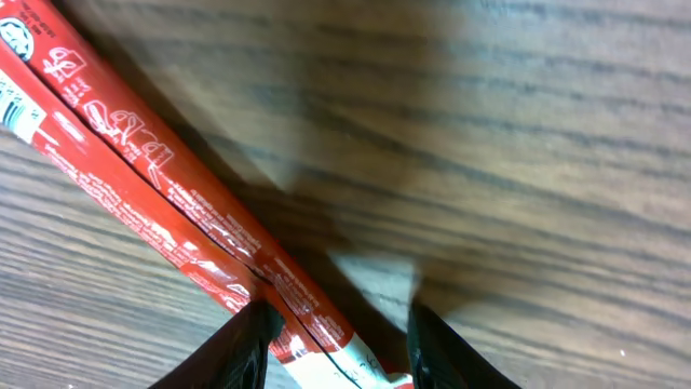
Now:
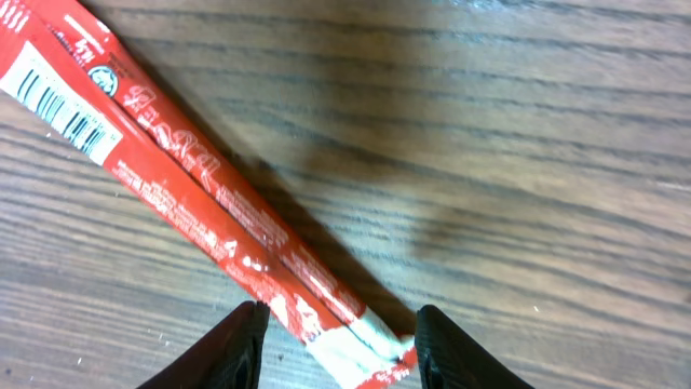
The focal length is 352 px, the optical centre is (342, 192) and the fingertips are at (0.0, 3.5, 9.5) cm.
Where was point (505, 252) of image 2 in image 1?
[594, 285]
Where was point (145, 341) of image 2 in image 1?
[147, 368]
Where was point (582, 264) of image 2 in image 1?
[687, 303]
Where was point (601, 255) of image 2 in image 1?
out of view
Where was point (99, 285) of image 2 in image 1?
[97, 303]
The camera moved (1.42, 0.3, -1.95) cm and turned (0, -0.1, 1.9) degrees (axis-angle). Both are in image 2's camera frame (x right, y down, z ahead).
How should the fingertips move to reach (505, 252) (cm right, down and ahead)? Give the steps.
Match in image 1: (594, 285)
Lens distortion: small
Without the rotation = (594, 285) rotated by (0, 0.1, -1.9) degrees = (598, 277)
Parallax in x = 598 - 505 = 93 px
Pixels from centre = 598 - 342 = 256 px
Depth = (focal length · move right - pixels from centre · move ahead) / parallax = (352 · 1.42 - 256 · (-1.95)) / 93 = (499.84 - (-499.2)) / 93 = 999.04 / 93 = 10.7 cm
Right of the camera = (x - centre x) · depth / focal length = (505 - 342) · 10.7 / 352 = 5.0 cm
Down from the camera = (y - centre y) · depth / focal length = (252 - 192) · 10.7 / 352 = 1.8 cm
From the fingertips = (right, down, depth) - fingertips = (5.0, 1.8, 10.7) - (0.0, 3.5, 9.5) = (5.0, -1.7, 1.2) cm
Would closing now pinch that exact spot? no
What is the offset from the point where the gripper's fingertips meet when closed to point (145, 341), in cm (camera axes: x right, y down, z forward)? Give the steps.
Match in image 1: (147, 368)
Lens distortion: small
Without the rotation = (147, 368) rotated by (0, 0.1, -1.9) degrees = (154, 374)
Parallax in y = 374 - 341 = 33 px
Pixels from centre = 374 - 192 = 182 px
Depth = (focal length · move down - pixels from centre · move ahead) / parallax = (352 · 0.3 - 182 · (-1.95)) / 33 = (105.6 - (-354.9)) / 33 = 460.5 / 33 = 14.0 cm
Right of the camera = (x - centre x) · depth / focal length = (145 - 342) · 14.0 / 352 = -7.8 cm
Down from the camera = (y - centre y) · depth / focal length = (341 - 192) · 14.0 / 352 = 5.9 cm
From the fingertips = (right, down, depth) - fingertips = (-7.8, 5.9, 14.0) - (0.0, 3.5, 9.5) = (-7.8, 2.4, 4.5) cm
Would closing now pinch that exact spot? no
